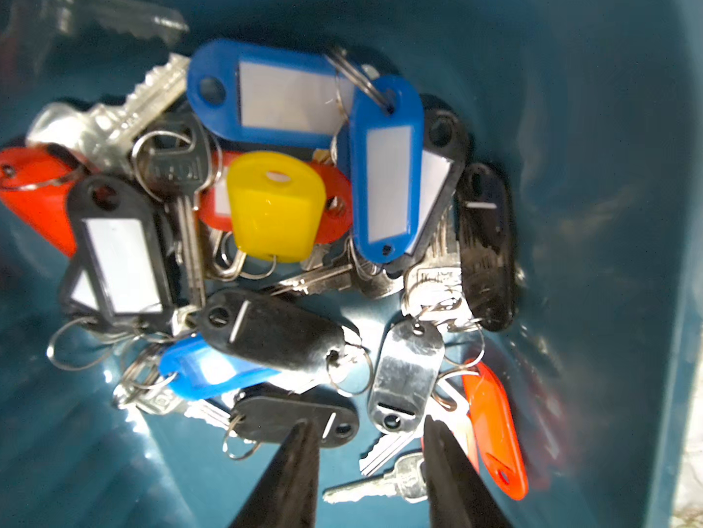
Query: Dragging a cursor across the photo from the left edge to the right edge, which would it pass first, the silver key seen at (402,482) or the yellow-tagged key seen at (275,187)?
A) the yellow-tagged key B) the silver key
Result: A
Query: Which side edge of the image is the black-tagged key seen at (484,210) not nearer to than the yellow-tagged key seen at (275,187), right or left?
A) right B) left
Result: B
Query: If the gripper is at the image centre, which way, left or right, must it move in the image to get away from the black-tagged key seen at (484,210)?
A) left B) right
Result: A
